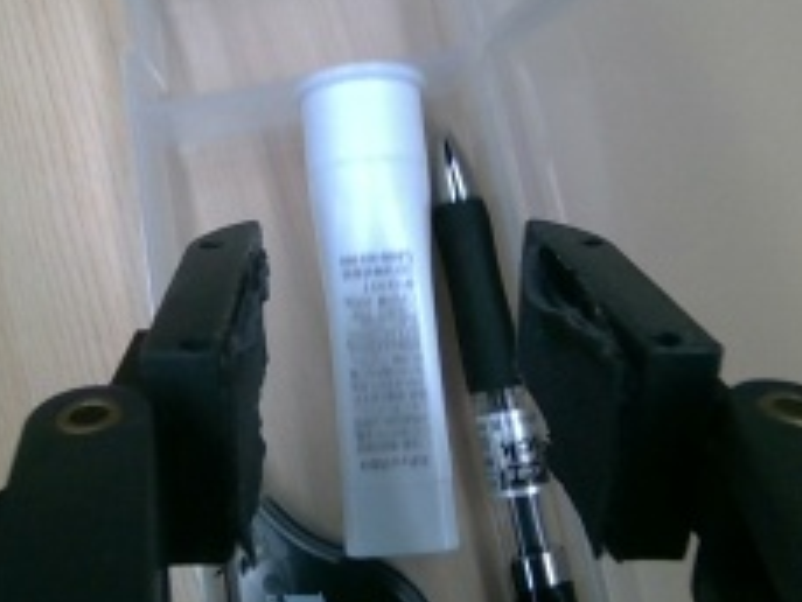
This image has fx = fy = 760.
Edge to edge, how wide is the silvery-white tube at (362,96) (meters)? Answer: 0.019 m
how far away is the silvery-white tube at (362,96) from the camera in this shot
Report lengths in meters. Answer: 0.147 m
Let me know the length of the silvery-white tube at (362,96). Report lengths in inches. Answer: 3.6 in
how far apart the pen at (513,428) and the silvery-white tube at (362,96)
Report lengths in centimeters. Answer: 6.9 cm
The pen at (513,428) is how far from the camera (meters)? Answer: 0.144 m
